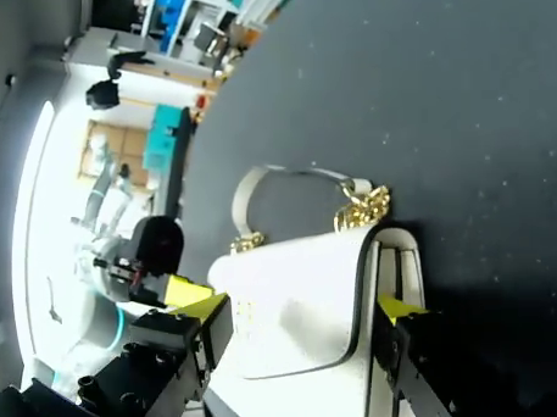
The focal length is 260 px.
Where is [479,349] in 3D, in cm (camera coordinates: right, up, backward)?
(8.6, -6.4, -7.5)

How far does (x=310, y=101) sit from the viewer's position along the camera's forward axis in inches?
8.66

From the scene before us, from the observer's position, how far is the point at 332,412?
0.07m

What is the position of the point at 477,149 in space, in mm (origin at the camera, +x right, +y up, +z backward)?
(91, 27, -91)

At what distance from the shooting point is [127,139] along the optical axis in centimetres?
284.4

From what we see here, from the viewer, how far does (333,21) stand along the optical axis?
205mm

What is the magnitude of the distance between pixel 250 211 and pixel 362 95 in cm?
18.2

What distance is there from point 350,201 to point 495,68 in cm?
12.0

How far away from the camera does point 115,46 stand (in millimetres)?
2547

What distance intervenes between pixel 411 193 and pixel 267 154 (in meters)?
0.18

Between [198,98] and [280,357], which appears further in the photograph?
[198,98]

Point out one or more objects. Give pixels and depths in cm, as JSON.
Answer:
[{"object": "bag", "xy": [298, 299], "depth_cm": 10.8}, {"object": "handle", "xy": [243, 203], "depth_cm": 30.7}]

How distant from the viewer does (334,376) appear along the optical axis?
8.1cm

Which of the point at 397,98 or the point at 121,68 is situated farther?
the point at 121,68

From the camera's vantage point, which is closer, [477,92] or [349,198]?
[477,92]

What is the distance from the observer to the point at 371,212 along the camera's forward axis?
0.14 meters

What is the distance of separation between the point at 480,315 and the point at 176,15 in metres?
3.40

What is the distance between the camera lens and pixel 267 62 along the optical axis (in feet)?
1.10
